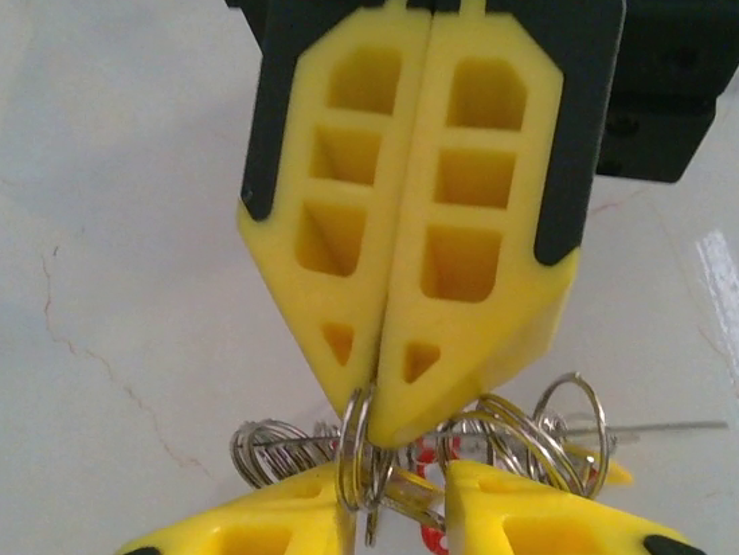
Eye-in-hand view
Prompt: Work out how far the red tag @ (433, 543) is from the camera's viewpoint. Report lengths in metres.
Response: 0.237 m.

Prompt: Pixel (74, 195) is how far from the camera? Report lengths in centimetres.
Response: 39.0 cm.

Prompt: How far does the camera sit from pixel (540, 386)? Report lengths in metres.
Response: 0.253 m.

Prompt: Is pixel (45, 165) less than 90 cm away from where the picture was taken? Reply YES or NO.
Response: YES.

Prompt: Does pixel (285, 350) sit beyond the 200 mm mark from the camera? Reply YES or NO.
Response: YES.

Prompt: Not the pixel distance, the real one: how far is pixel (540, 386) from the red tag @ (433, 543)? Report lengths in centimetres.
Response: 8.9 cm.

